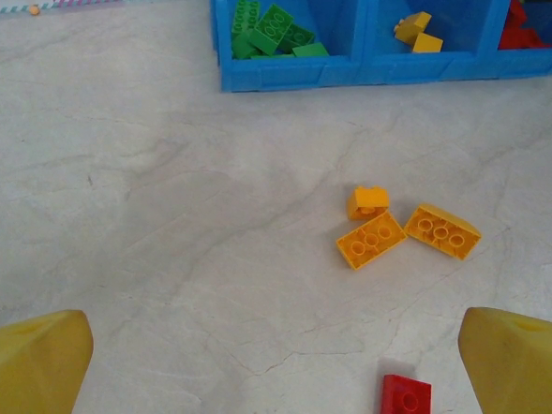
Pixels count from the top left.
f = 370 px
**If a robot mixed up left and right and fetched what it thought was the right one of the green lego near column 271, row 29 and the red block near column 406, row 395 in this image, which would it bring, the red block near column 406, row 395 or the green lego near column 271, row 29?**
The green lego.

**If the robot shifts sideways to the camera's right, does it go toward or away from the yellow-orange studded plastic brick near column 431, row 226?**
Toward.

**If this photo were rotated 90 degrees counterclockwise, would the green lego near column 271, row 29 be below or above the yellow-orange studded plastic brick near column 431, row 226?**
Below.

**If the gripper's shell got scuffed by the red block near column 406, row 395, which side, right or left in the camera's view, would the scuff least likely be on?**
Left.

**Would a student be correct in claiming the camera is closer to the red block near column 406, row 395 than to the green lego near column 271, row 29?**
Yes.

